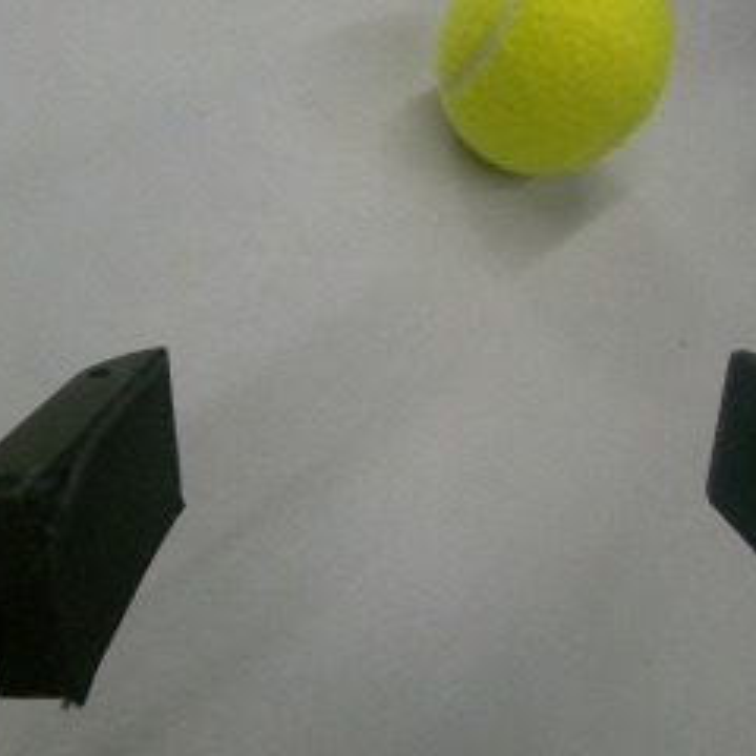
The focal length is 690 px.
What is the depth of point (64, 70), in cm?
19.4
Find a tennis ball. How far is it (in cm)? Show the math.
Position in the image: (552, 64)
Edges: (442, 86), (659, 86)
Apparent size = 659 - 442 = 217 px
Real size: about 5.9 cm
Distance from the camera = focal length * real size / apparent size = 690 * 5.9 / 217 = 18.8 cm
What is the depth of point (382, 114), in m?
0.220
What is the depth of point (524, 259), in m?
0.213
